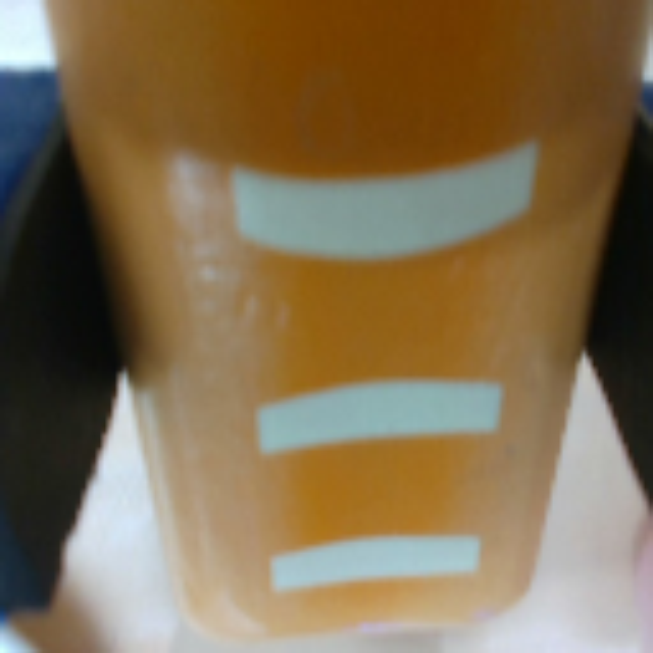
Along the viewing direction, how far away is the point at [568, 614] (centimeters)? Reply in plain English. The point at [568, 614] sits 23.2 cm from the camera.
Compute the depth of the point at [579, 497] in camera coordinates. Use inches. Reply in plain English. The distance from the camera to the point at [579, 497] is 7.9 in.
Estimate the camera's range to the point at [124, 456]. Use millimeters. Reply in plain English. From the viewpoint of this photo, the point at [124, 456] is 181 mm away.
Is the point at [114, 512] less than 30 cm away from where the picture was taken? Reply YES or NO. YES
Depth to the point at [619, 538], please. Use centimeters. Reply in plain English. The range from the camera to the point at [619, 538] is 21.1 cm.
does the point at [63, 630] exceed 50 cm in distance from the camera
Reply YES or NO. NO
